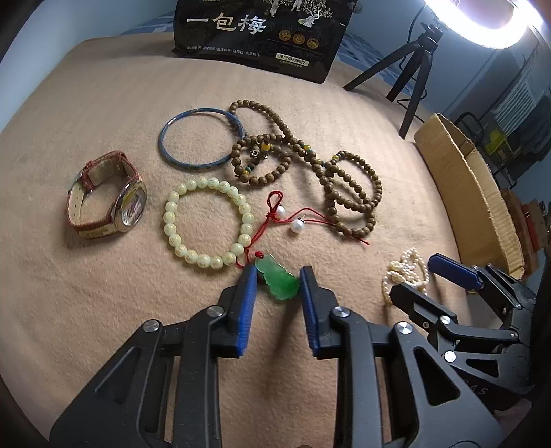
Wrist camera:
<question>The length of the green jade pendant is what?</question>
<answer>About 1.2 inches</answer>
<question>Quick one: depth of the watch?</question>
<answer>About 3.9 inches</answer>
<question>Between the black snack bag and the tan blanket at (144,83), which is at greater depth?</question>
<answer>The black snack bag</answer>
